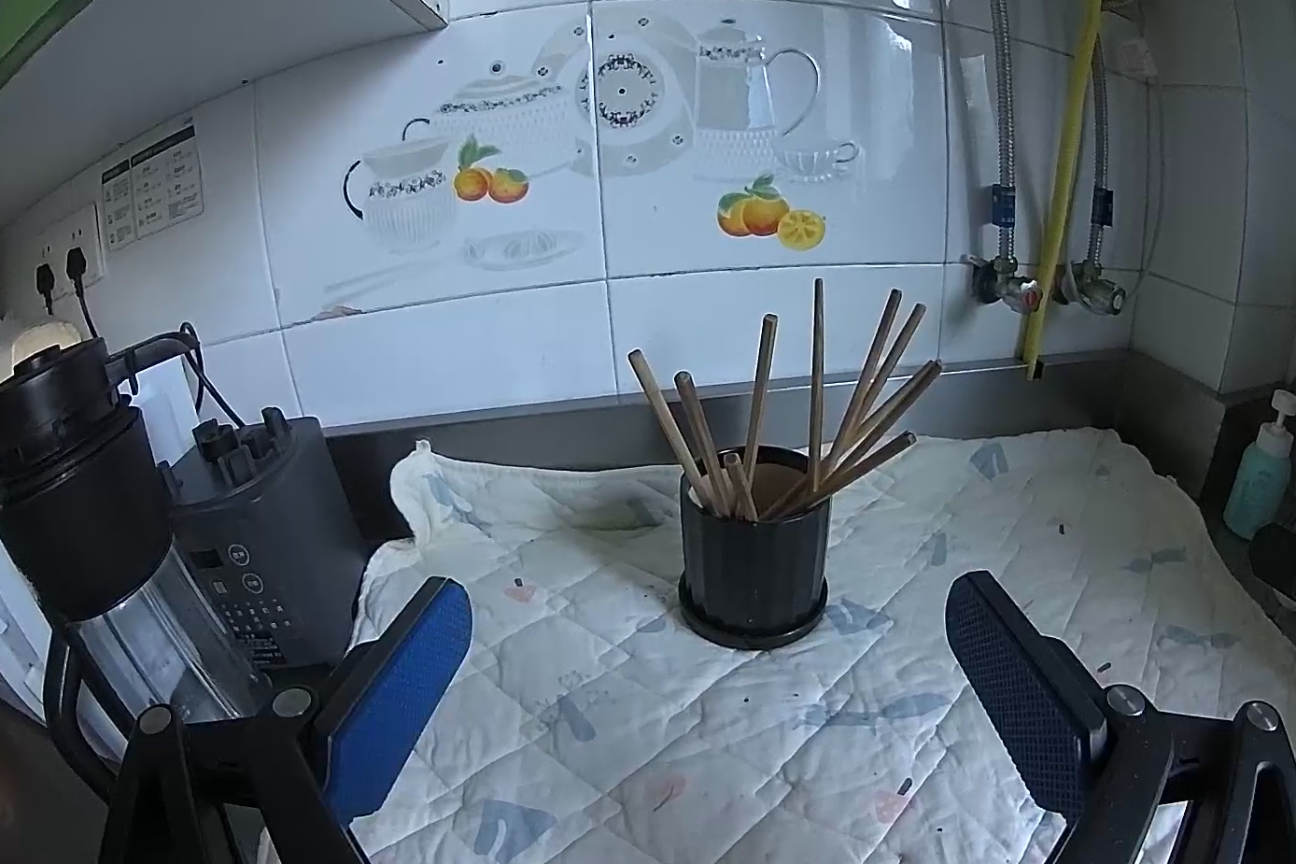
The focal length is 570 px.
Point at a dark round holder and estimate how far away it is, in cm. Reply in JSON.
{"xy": [753, 588], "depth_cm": 36.9}
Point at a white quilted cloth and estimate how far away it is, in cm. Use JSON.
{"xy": [619, 791], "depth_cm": 27.6}
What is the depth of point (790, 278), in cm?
51.6
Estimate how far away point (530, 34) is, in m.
0.390
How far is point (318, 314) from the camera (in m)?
0.446
